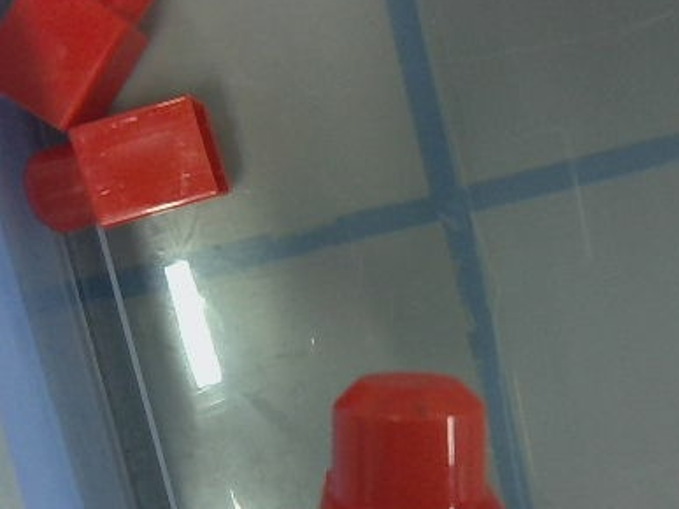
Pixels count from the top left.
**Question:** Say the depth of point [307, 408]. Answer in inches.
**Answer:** I'd estimate 11.2 in.

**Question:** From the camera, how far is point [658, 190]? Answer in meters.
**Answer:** Somewhere near 0.285 m.

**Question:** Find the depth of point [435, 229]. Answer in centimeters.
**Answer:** Close to 28.1 cm.

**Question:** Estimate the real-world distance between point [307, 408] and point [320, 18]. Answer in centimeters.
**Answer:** Around 13.3 cm, point to point.

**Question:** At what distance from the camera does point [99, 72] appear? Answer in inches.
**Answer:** Around 9.4 in.

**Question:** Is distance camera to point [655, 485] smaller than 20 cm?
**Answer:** no

